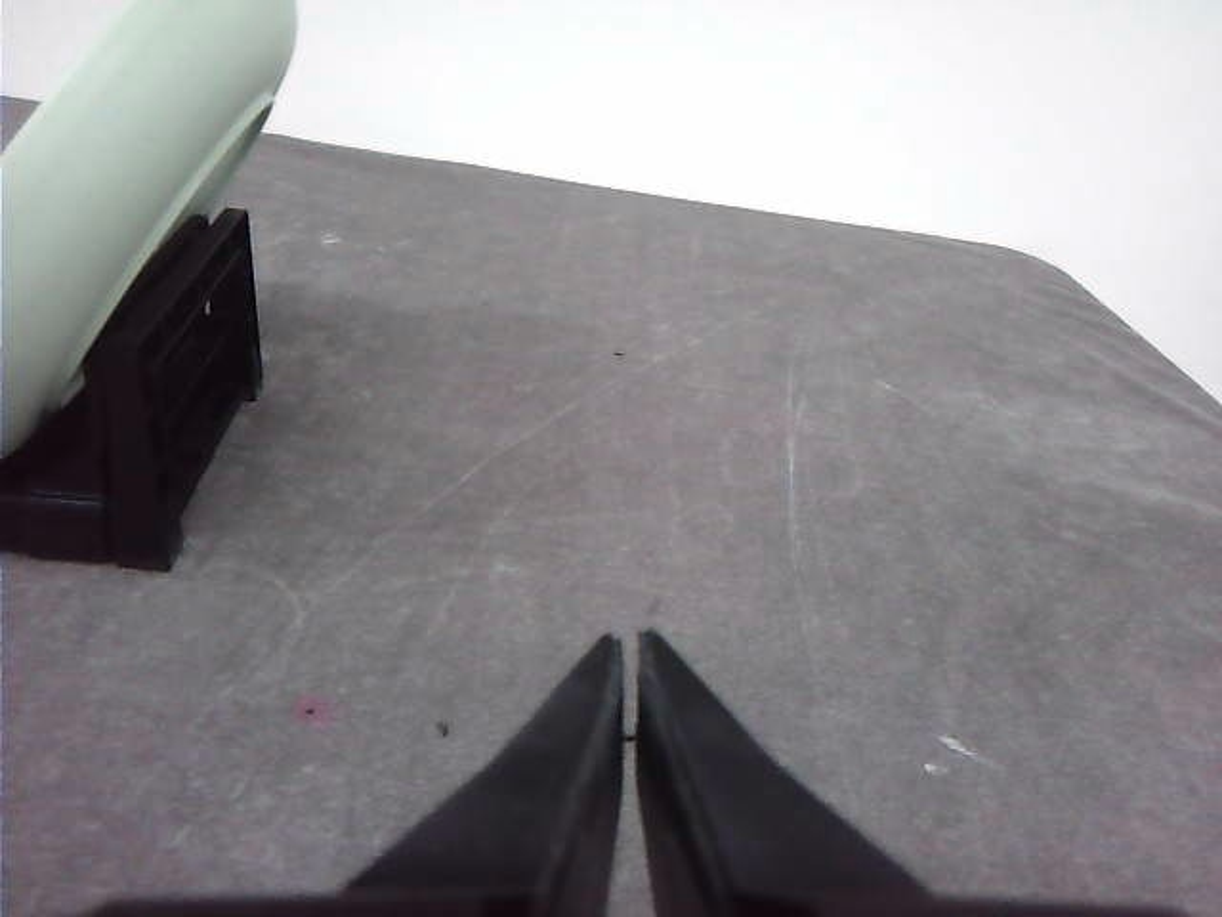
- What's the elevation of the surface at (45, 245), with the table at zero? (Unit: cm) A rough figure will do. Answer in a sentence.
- Its height is 12 centimeters.
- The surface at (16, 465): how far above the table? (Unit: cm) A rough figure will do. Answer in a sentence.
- It's 3 centimeters up.
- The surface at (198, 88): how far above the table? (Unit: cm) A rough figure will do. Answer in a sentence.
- Its height is 15 centimeters.
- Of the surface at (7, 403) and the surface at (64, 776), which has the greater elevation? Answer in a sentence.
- It's the surface at (7, 403).
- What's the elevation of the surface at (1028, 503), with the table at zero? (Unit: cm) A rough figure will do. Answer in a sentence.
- Its height is 0 centimeters.
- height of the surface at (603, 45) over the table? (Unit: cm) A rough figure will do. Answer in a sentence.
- Its height is 10 centimeters.
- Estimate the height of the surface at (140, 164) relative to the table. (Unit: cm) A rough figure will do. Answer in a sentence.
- Its height is 13 centimeters.
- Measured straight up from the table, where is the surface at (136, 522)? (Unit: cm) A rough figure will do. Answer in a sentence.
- Its height is 2 centimeters.
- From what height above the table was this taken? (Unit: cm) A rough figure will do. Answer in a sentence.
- The camera is at 21 centimeters.
